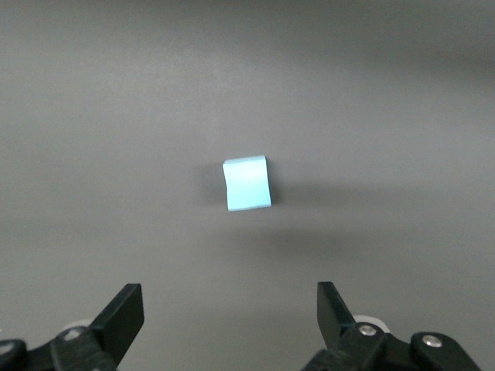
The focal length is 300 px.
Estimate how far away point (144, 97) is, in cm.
43.0
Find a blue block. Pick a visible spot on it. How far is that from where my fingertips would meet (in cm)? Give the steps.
Where the fingertips would meet: pixel (231, 302), depth: about 16.4 cm
Blue block: pixel (246, 177), depth: about 39.9 cm
Forward = object depth - fingertip depth = 39.9 - 16.4 = 23.5 cm
Right of the fingertips: about 0.6 cm
Down from the fingertips: about -7.7 cm
Total distance = sqrt(forward^2 + right^2 + down^2) = sqrt(23.5^2 + 0.6^2 + (-7.7)^2) = 24.7 cm
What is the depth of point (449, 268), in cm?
48.3
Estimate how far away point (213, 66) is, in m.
0.422
